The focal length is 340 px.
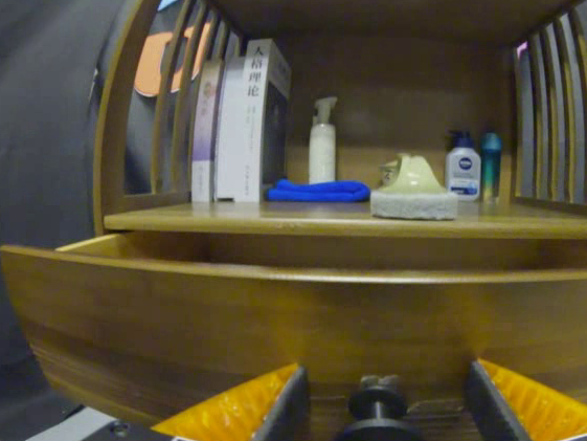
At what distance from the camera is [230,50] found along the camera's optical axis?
55.0cm

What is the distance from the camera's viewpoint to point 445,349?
0.436ft

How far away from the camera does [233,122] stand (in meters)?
0.450

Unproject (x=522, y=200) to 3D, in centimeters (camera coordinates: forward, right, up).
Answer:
(46.7, 37.6, 4.3)

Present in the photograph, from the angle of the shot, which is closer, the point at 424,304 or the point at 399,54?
the point at 424,304

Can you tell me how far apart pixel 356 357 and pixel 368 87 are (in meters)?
0.550

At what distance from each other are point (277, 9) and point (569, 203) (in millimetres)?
568

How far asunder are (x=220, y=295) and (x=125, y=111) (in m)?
0.269

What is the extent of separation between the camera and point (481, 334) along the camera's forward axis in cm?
12.8

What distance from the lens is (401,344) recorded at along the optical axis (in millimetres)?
137

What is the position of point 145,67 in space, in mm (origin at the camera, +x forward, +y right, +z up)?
(994, -574, 609)

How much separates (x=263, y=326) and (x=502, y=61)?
66.1 centimetres

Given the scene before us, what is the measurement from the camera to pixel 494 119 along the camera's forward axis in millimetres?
507

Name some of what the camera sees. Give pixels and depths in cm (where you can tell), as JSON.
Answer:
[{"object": "countertop", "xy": [294, 219], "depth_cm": 26.4}, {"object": "knob", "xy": [378, 427]}, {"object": "drawer", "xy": [374, 325], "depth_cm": 13.9}, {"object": "cabinet", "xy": [378, 94], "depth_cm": 55.4}]

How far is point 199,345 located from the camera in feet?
0.528

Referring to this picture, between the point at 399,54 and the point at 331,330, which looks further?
the point at 399,54

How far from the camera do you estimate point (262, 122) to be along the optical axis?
440 millimetres
